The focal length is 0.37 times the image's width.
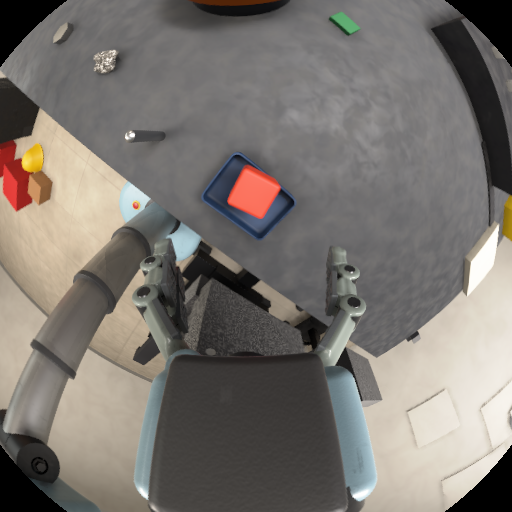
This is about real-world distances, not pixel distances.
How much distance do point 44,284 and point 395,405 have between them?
173.20 inches

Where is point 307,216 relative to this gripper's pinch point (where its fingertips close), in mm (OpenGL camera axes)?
(91, 70, -169)

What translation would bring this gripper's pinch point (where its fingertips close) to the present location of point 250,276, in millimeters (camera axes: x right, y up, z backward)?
(-31, -123, -1016)

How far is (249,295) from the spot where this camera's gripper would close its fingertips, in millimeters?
1079

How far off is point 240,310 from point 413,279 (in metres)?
0.61

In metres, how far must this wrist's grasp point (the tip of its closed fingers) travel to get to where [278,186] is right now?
0.11

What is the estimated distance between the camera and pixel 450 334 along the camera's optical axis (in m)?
1.09

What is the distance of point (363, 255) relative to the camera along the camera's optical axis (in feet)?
1.19

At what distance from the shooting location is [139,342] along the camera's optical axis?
1899 mm

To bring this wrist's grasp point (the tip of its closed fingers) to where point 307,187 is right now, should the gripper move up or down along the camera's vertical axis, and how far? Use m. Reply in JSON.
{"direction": "up", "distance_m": 0.112}

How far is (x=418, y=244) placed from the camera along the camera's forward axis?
34.9 cm

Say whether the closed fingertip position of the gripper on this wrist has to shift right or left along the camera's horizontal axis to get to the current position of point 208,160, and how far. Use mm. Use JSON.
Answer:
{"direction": "left", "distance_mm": 69}

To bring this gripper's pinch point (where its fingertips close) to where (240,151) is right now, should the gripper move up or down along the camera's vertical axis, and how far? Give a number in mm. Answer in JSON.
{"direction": "up", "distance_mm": 157}

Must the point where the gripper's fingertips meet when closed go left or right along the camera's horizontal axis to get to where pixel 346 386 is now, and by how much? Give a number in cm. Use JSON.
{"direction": "right", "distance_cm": 2.9}

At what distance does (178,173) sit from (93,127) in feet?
0.68

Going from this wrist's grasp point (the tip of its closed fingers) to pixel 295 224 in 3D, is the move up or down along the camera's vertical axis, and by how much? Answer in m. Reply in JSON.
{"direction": "up", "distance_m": 0.056}

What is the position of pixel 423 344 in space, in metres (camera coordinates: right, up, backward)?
(1.746, -0.923, -1.300)

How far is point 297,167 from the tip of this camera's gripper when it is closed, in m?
0.20

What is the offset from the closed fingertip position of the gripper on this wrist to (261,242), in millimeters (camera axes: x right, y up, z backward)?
(13, 26, -195)

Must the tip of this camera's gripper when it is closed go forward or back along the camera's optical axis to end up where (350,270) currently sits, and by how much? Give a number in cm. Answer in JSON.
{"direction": "back", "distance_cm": 3.4}
